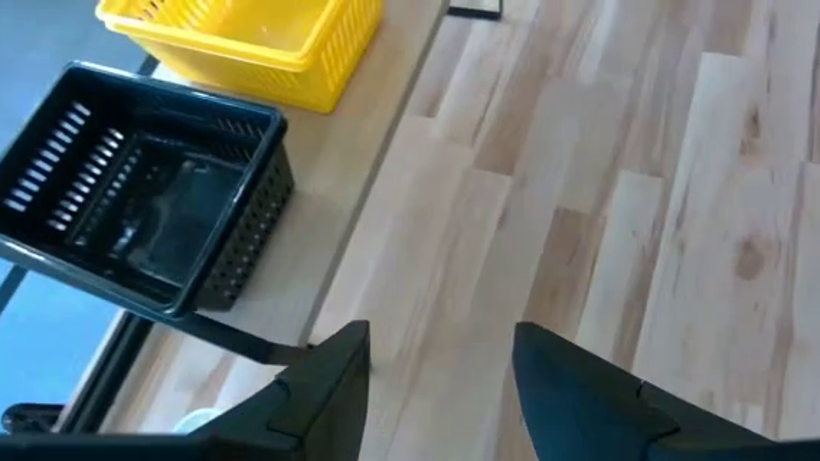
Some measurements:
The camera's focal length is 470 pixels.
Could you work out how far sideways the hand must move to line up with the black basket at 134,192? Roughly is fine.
About 8 in to the left.
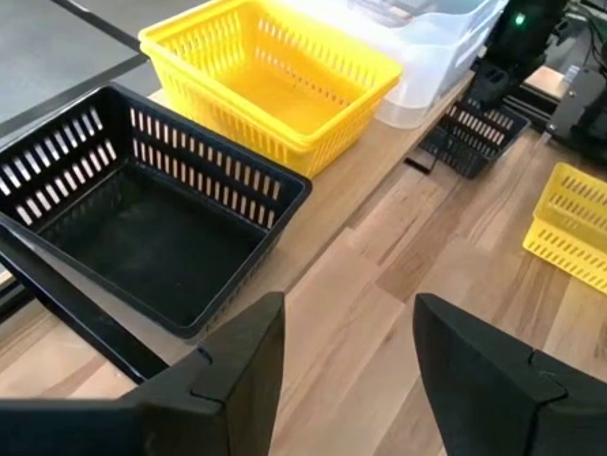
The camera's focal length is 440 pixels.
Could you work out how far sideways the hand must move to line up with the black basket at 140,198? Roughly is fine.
About 5 in to the left.
